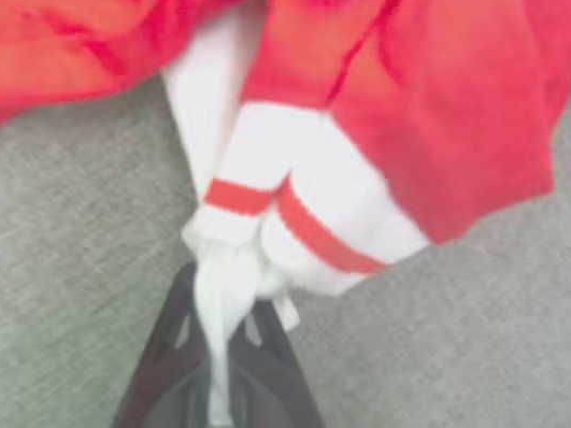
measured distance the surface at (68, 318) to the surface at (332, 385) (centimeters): 6.0
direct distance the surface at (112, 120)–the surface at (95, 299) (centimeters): 3.9
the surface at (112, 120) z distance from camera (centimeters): 11.3
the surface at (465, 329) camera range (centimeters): 13.3
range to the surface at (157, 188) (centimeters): 11.4
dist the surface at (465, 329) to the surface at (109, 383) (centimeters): 8.6
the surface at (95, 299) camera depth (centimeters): 10.6
